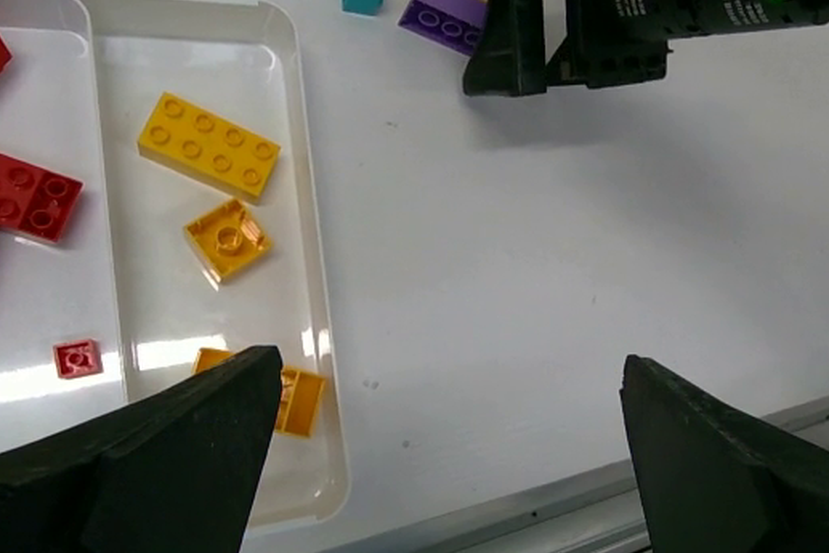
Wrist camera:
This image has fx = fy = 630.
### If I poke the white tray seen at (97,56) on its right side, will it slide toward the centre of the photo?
no

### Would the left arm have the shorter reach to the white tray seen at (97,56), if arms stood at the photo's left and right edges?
yes

